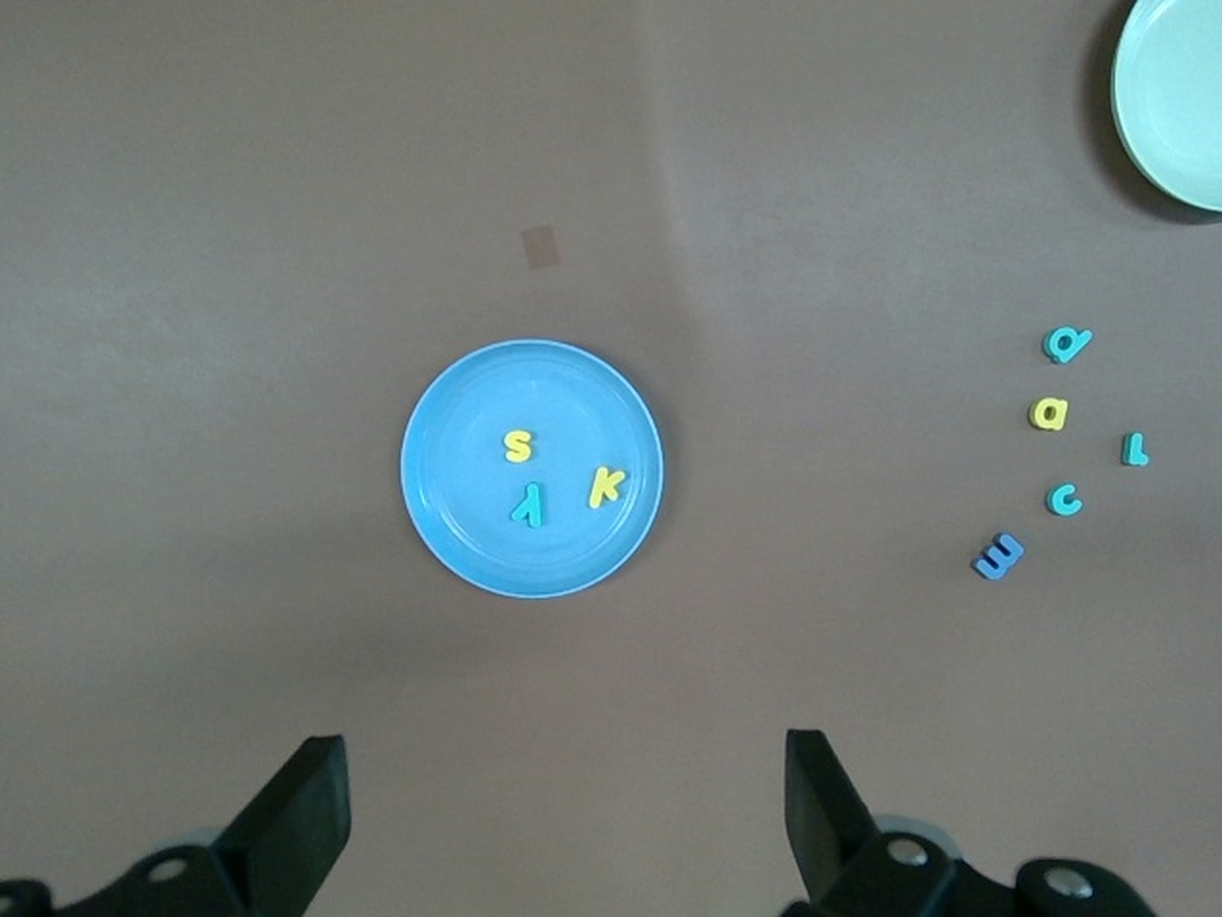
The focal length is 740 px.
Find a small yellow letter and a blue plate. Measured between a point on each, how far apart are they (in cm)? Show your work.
Small yellow letter: at (516, 440), depth ≈ 57.3 cm
Blue plate: at (510, 524), depth ≈ 58.4 cm
Offset across the image ≈ 6.6 cm
Depth offset = 58.4 − 57.3 = 1.1 cm
Straight-line distance = √(offset across the image² + depth offset²) = √(6.6² + 1.1²) = 6.7 cm
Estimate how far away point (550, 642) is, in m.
0.604
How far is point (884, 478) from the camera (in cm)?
59.1
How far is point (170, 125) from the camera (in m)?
0.542
